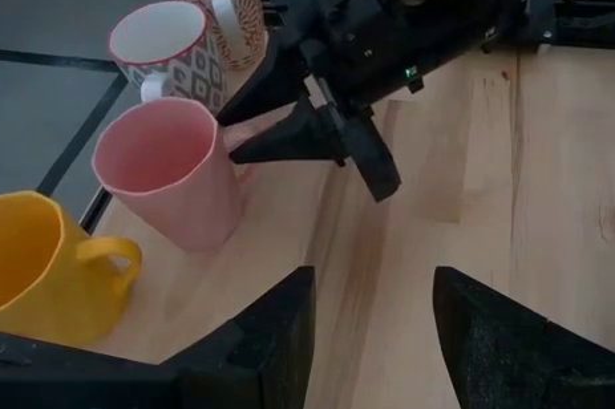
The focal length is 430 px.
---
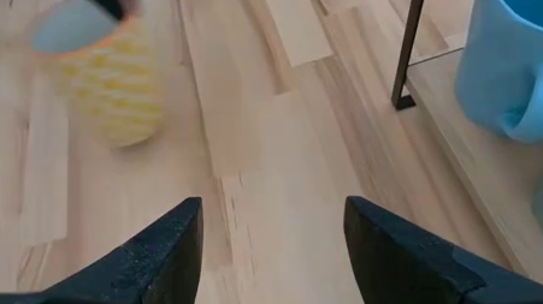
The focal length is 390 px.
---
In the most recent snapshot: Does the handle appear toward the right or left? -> Right.
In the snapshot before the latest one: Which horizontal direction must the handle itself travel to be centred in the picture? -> Right.
